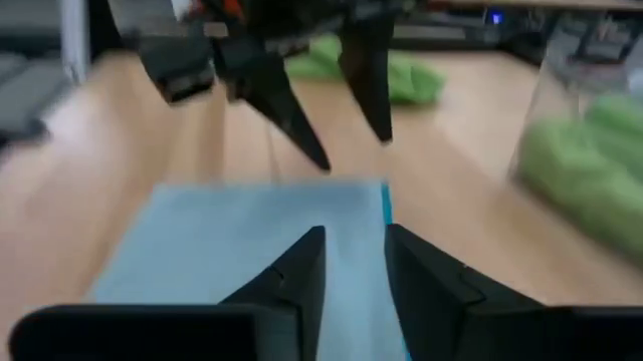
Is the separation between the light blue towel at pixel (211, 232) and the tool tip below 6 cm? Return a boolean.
False
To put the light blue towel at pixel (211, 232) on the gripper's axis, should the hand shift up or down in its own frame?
Down
